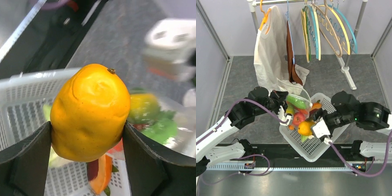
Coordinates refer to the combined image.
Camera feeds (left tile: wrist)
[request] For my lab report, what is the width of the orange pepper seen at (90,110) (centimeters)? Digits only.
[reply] 6.0
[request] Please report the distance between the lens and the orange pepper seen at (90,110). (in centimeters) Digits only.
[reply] 11.7
